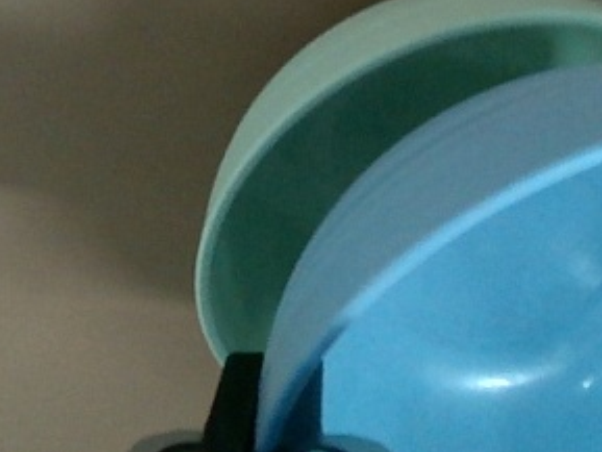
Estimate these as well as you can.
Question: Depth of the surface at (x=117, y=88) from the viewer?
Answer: 0.204 m

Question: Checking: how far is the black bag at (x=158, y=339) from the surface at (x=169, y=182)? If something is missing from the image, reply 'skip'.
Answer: skip

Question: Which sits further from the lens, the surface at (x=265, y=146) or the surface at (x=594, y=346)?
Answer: the surface at (x=594, y=346)

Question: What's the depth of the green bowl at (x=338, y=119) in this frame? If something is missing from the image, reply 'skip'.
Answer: 0.203 m

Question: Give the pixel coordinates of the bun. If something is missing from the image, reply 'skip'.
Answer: skip

